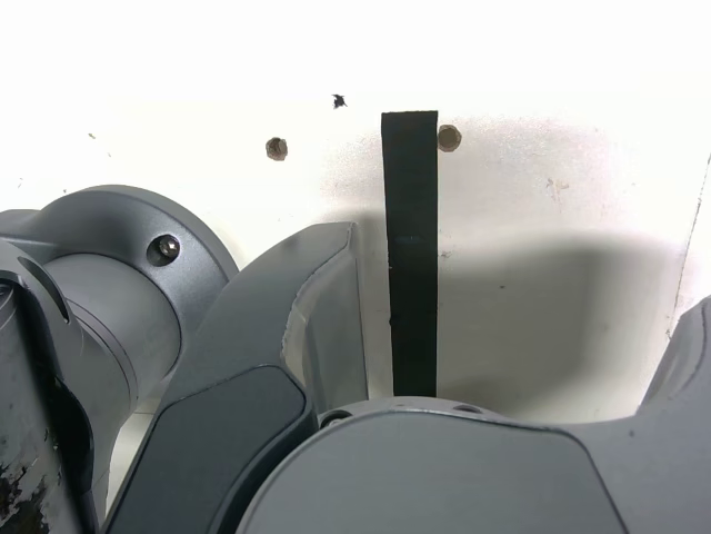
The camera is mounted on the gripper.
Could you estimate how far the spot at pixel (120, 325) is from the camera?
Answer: 0.155 metres
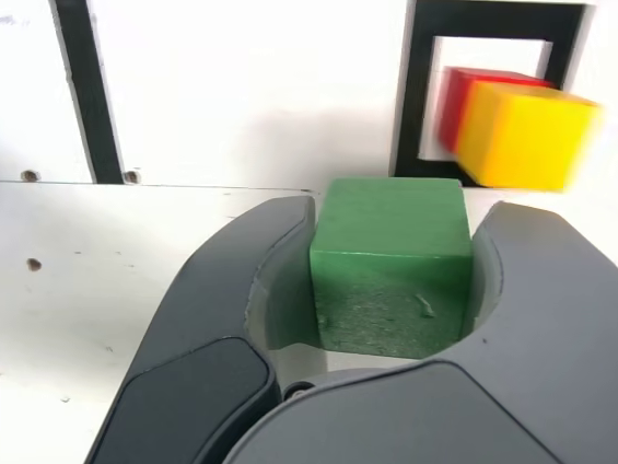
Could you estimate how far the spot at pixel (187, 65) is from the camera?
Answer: 0.243 metres
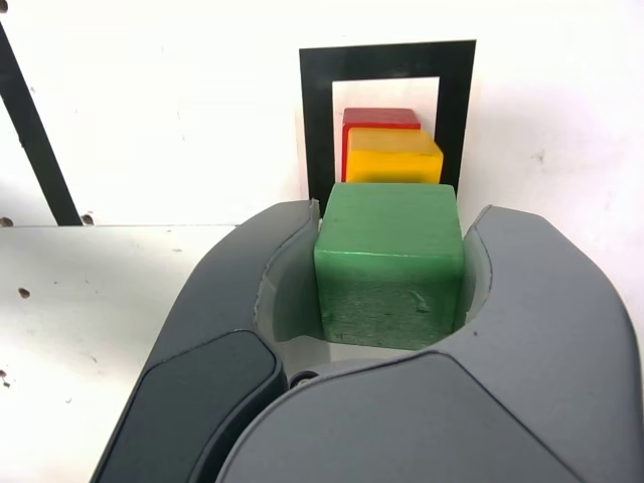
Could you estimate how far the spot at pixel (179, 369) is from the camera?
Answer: 0.070 metres
